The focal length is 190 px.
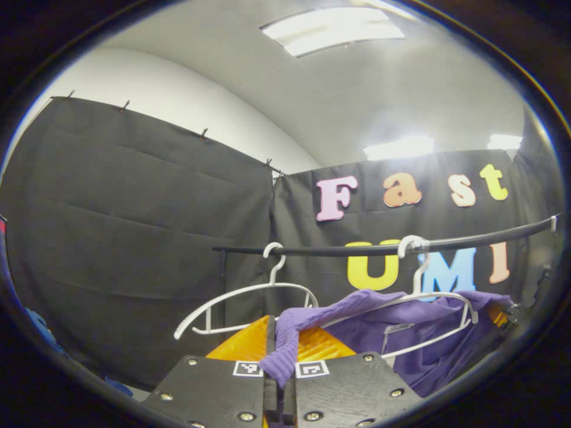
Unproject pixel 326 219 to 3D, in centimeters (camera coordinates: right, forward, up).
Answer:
(26.5, 121.2, -3.6)

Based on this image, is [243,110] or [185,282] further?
[243,110]

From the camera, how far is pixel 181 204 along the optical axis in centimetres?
91.7

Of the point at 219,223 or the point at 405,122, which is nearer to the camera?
the point at 219,223

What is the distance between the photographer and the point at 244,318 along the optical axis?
36.17 inches

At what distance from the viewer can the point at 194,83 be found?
1.49 m

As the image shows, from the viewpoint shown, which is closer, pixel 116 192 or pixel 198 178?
pixel 116 192

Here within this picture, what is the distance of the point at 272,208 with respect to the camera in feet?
4.64

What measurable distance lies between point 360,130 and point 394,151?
670 millimetres

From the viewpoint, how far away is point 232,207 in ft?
3.88

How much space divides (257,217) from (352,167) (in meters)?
0.80

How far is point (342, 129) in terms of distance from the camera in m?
2.60

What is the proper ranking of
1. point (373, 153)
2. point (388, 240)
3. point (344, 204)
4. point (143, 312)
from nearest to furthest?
1. point (143, 312)
2. point (388, 240)
3. point (344, 204)
4. point (373, 153)

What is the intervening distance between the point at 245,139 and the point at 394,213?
1634 millimetres

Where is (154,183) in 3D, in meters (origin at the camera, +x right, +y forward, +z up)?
(-0.682, 0.813, 0.184)

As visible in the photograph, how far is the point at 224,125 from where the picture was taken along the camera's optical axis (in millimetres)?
1677

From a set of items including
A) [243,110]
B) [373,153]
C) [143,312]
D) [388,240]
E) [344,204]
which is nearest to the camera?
[143,312]

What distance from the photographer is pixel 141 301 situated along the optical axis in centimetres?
58.1

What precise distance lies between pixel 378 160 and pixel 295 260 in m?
0.98

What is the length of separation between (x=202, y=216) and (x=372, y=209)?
100.9 cm

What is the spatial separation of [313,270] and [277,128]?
2302 mm

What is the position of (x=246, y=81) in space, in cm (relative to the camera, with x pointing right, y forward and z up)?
(-45.4, 181.3, 192.3)

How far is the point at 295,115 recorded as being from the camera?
7.972ft
